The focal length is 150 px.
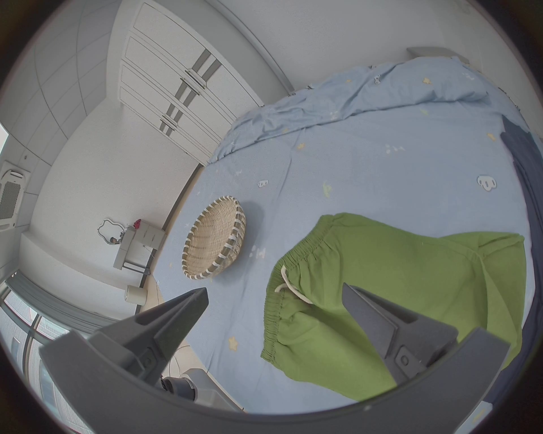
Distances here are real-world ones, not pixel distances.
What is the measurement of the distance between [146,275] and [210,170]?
10.235 ft

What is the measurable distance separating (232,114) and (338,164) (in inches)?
50.19

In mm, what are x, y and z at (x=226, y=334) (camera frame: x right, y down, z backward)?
(-113, 299, -302)

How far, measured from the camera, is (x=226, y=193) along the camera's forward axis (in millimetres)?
643

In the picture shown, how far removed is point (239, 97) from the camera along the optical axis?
0.992 m

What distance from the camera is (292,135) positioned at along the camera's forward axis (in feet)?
1.808

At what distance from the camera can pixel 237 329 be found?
0.294 m

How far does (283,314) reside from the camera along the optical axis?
213 mm

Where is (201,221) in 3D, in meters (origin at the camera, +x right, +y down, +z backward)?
(-0.267, 0.016, -0.532)

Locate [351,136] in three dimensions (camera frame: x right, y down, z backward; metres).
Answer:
(0.238, -0.236, -0.364)

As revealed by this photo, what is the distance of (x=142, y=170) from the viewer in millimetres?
1939

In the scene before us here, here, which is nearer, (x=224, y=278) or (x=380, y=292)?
(x=380, y=292)

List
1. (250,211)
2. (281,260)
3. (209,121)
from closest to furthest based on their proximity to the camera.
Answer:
(281,260), (250,211), (209,121)

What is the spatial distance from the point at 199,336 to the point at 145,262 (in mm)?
3145

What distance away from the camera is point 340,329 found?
0.179m

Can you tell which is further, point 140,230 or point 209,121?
point 140,230

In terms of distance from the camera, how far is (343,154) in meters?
0.354

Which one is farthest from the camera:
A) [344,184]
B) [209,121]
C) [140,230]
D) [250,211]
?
[140,230]

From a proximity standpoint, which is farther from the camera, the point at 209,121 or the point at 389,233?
the point at 209,121

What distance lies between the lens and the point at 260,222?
0.416 meters

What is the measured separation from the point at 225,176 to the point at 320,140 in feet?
1.686

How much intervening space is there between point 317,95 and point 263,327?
81.7cm

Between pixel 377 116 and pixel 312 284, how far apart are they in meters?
0.513
